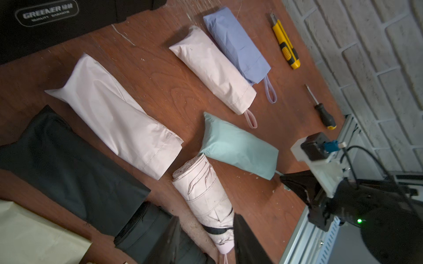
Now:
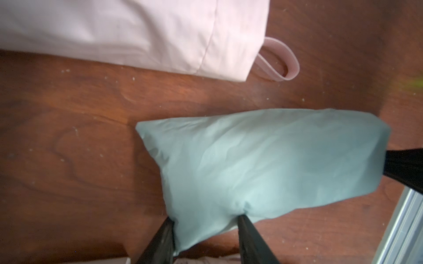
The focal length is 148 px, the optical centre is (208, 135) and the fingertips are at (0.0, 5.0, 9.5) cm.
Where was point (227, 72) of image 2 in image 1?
[237, 111]
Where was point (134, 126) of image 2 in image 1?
[203, 112]
